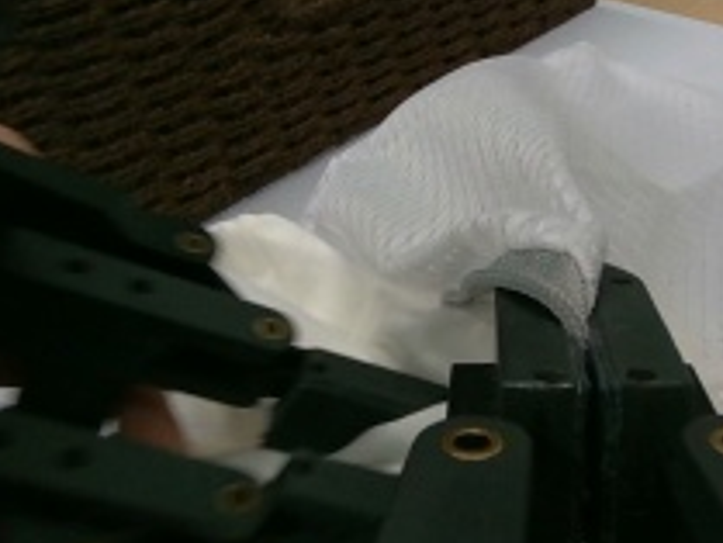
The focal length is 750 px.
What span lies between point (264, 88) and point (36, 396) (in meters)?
0.219

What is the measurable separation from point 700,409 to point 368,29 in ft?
1.034

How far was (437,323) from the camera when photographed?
14.2cm

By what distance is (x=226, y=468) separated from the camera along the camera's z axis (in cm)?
11.9

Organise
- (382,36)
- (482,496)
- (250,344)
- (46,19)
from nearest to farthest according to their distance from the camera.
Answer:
1. (482,496)
2. (250,344)
3. (46,19)
4. (382,36)

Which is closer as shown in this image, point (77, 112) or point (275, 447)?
point (275, 447)

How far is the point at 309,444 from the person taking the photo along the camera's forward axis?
0.441 ft

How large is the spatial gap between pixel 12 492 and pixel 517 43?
1.247ft

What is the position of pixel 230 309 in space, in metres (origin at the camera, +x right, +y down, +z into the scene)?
(-0.022, 0.007, 0.139)

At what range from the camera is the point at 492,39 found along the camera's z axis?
413mm

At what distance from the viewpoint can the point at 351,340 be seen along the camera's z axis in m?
0.166

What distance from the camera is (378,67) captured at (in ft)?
1.222

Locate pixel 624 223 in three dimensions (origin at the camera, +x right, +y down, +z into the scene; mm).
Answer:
(104, -19, 284)

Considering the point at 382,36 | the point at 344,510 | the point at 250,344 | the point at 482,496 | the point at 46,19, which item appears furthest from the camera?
the point at 382,36

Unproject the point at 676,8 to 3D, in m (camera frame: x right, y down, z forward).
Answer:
(0.201, -0.169, 0.454)

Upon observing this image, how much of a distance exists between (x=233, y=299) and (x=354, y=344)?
1.31 inches

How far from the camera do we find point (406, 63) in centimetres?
38.1

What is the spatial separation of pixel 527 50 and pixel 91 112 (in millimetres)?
241

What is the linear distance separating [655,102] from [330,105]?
0.159 meters

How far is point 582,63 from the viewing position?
38.1 cm

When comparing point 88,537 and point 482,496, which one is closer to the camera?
point 482,496

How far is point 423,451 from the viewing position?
6.8 centimetres

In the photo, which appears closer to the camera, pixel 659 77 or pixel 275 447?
pixel 275 447
